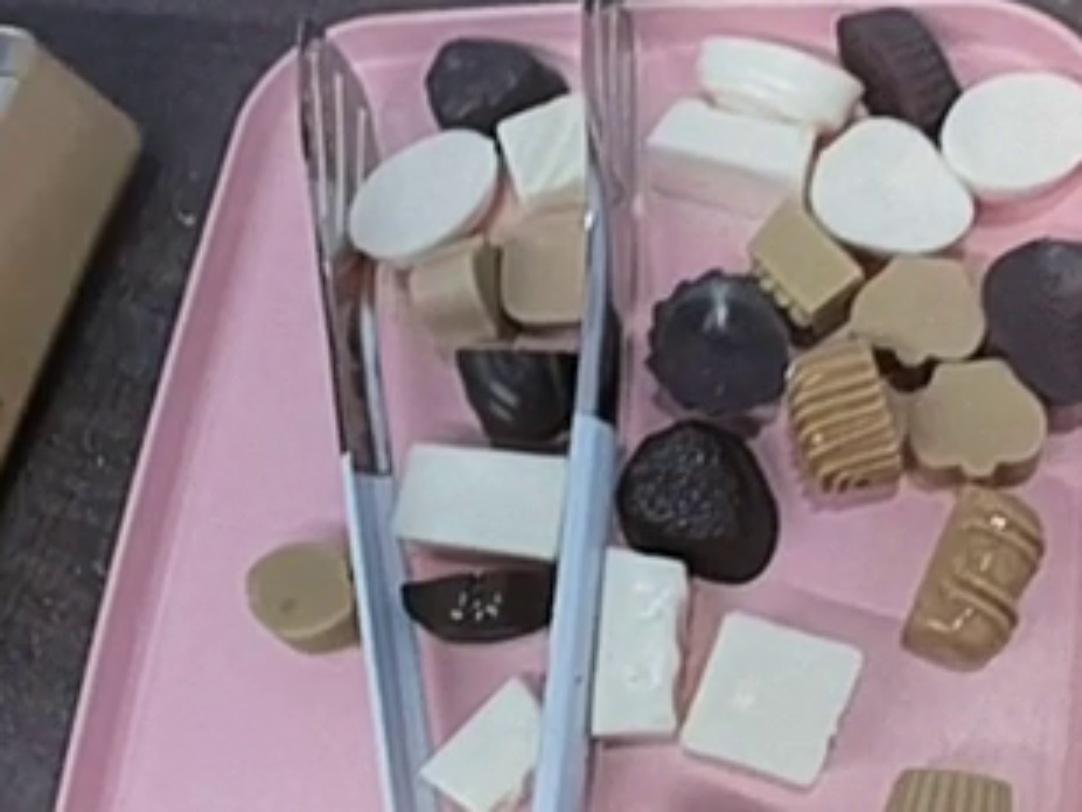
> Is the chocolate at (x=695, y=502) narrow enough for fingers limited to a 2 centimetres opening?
no
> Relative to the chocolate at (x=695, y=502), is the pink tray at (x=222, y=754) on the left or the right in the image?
left
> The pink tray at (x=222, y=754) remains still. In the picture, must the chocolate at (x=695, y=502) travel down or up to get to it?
down
